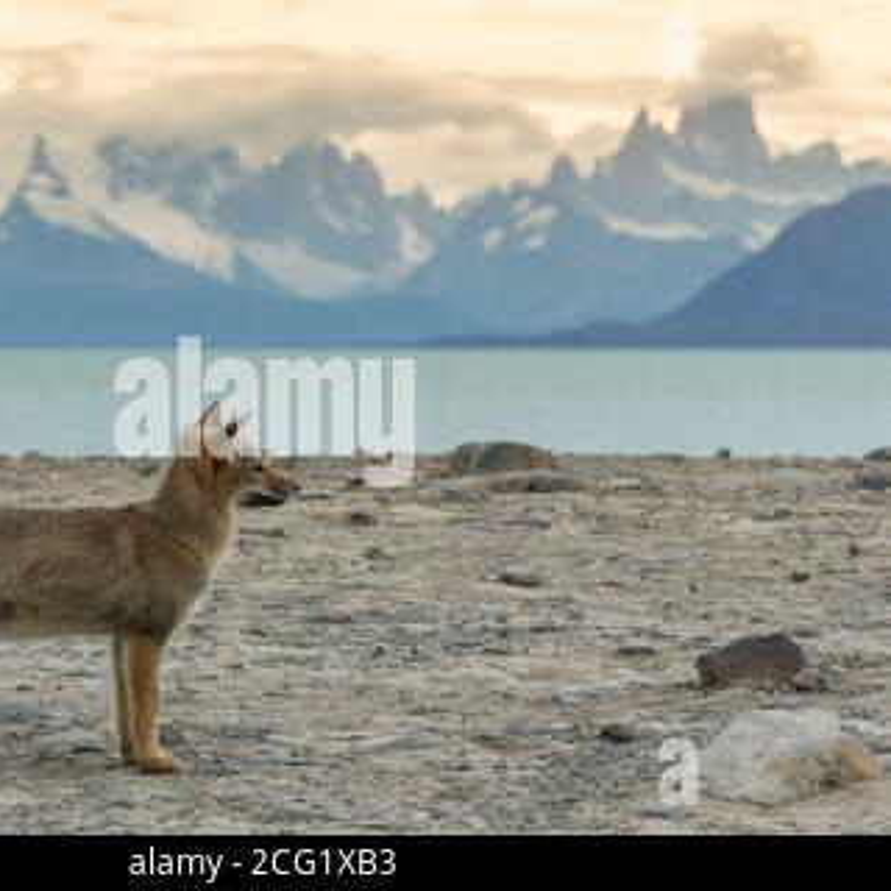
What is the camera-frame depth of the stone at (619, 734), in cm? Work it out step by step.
Edge pixels: (598, 732), (640, 732)
Actual size across the line of sight ≈ 24.6 cm
Apparent size = 640 − 598 = 42 px
Focal length ≈ 2510 px
Depth = focal length × actual size / apparent size = 2510 × 24.6 / 42 = 1470.1 cm
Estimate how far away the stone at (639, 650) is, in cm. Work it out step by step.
Edge pixels: (616, 650), (657, 651)
Actual size across the line of sight ≈ 30.1 cm
Apparent size = √((657 − 616)² + (651 − 650)²) = 41 px
Depth = focal length × actual size / apparent size = 2510 × 30.1 / 41 = 1842.7 cm
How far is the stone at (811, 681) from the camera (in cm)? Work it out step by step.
Edge pixels: (789, 680), (829, 680)
Actual size across the line of sight ≈ 26.1 cm
Apparent size = 829 − 789 = 40 px
Depth = focal length × actual size / apparent size = 2510 × 26.1 / 40 = 1637.8 cm
